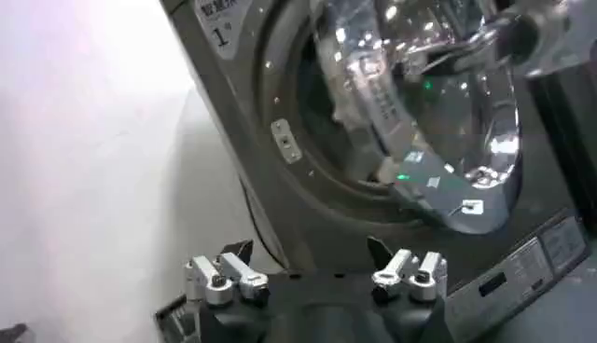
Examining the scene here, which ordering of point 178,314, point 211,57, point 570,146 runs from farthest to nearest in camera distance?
point 178,314
point 570,146
point 211,57

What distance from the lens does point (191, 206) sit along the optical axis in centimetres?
121.2

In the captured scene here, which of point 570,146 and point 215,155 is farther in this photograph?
point 215,155

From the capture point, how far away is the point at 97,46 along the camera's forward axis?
1194mm

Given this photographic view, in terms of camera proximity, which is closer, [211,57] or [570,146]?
[211,57]

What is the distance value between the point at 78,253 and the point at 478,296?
1270 mm

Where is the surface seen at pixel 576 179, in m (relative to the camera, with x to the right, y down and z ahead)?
(0.699, 0.010, 0.769)

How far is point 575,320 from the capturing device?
1.932ft

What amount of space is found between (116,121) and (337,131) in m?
0.973

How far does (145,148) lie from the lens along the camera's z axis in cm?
119.8

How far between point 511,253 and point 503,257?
0.91 inches

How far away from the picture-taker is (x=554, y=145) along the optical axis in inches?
30.35

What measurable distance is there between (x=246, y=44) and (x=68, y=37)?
1049 millimetres

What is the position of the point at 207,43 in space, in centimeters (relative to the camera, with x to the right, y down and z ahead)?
(-16.3, -23.5, 54.4)

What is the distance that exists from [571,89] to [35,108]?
5.480 ft

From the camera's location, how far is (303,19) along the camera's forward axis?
1.914 ft

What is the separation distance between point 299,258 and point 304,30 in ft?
1.428

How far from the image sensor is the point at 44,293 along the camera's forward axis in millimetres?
1075

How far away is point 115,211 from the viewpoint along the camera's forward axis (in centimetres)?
115.3

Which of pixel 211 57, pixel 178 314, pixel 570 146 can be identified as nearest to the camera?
pixel 211 57

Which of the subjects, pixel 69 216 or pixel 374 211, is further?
pixel 69 216

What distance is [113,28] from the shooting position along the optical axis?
1.213 meters

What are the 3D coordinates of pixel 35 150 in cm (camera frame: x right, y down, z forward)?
(-96.7, -9.1, 112.0)
